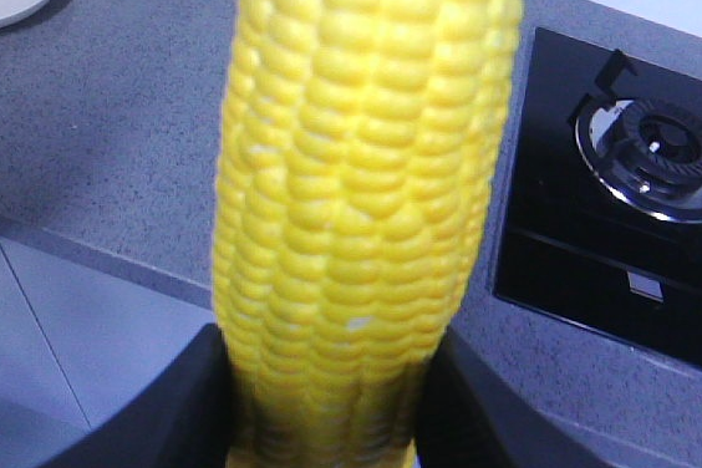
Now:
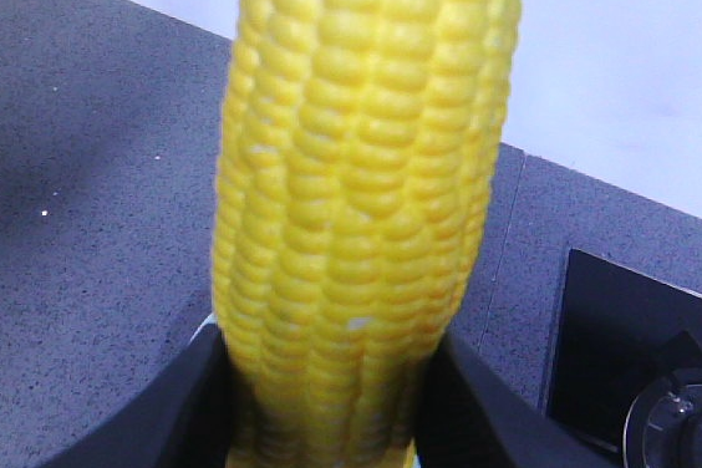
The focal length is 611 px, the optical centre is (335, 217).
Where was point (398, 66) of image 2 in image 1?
moved
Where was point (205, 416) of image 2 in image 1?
on the gripper
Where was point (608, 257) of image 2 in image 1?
[563, 33]
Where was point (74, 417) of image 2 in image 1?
[201, 100]
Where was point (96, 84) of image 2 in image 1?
out of view
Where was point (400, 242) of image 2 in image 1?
moved
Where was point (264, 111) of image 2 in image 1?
moved
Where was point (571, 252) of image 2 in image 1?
[537, 28]
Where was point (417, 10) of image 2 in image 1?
moved
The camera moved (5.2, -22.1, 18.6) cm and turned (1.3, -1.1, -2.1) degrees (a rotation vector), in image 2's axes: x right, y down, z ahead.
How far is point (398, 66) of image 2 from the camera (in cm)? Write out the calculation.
Same point in image 1: it moved, so can't triangulate
Depth ≈ 7.6 cm
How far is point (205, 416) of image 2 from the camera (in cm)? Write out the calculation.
Same point in image 1: it moves with the camera, so can't triangulate
Depth ≈ 9.4 cm
